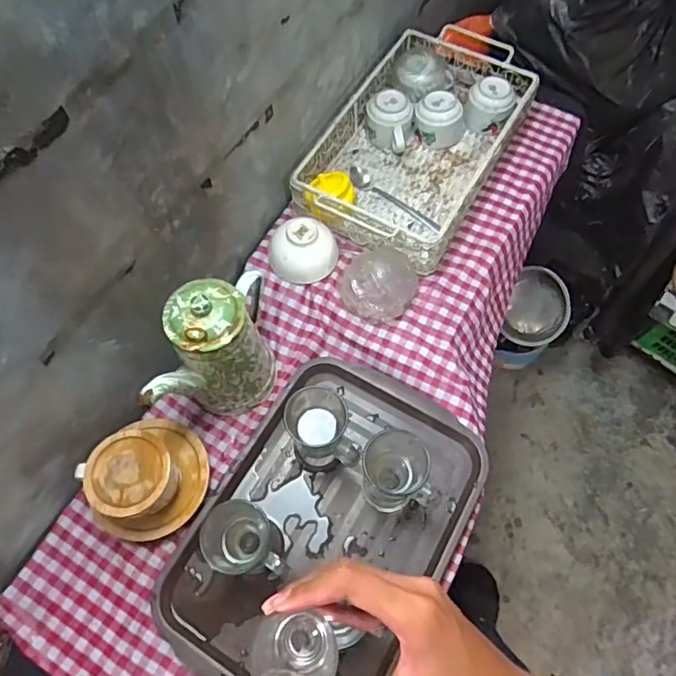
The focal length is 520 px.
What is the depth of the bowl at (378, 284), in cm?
78.6
